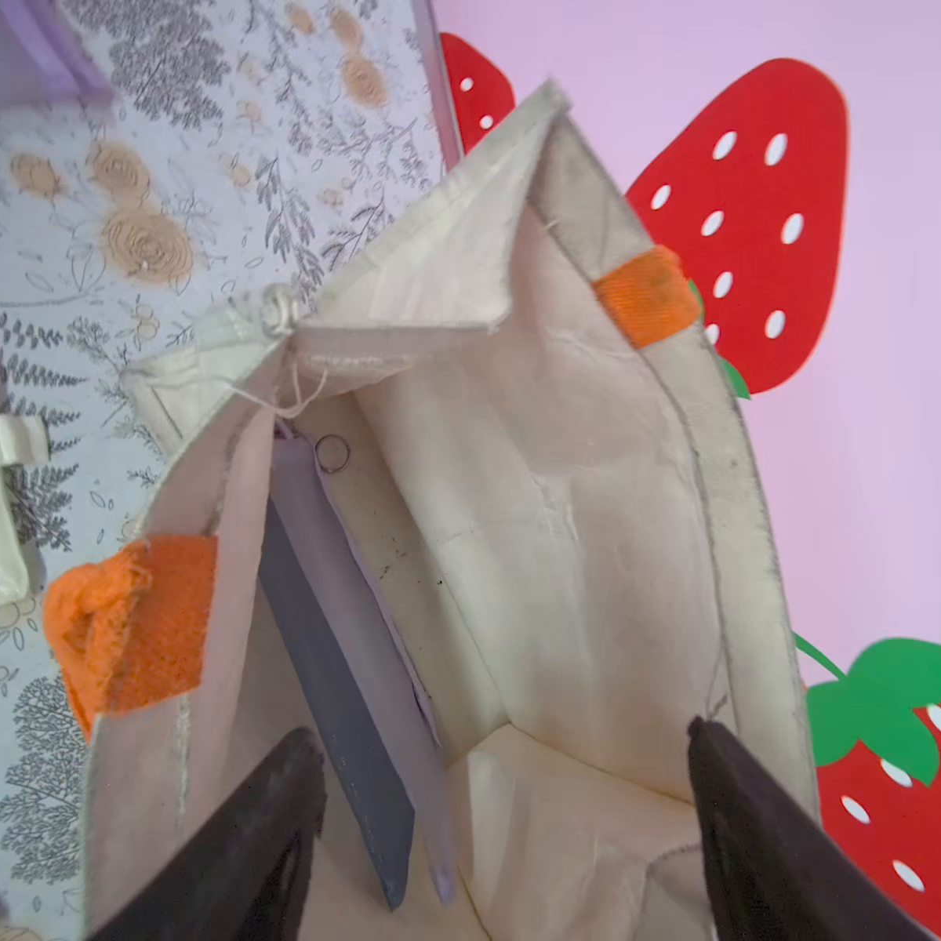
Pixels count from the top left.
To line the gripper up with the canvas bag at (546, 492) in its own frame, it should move 0.9 in to the right and 2.9 in down.
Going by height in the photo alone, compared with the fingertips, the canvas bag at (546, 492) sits higher.
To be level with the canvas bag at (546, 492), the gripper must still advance 8.8 in.
